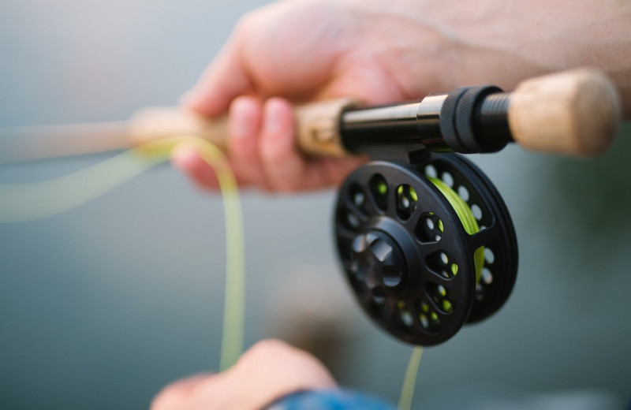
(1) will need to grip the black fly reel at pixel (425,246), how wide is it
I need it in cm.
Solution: approximately 8.4 cm
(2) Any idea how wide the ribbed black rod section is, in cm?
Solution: approximately 2.3 cm
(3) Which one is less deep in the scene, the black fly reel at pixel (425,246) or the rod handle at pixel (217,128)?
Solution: the black fly reel
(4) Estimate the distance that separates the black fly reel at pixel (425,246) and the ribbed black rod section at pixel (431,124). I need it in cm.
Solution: approximately 5.3 cm
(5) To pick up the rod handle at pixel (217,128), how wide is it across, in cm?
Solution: approximately 2.4 cm
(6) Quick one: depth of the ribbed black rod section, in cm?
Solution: approximately 33.9 cm
